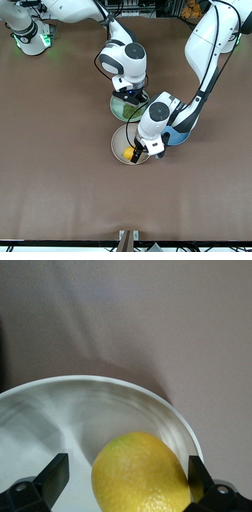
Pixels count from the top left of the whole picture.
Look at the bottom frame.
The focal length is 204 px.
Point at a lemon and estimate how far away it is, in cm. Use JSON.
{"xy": [140, 475], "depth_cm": 12.2}
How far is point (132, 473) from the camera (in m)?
0.123
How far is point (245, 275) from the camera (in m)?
0.158
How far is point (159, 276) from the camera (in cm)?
14.4
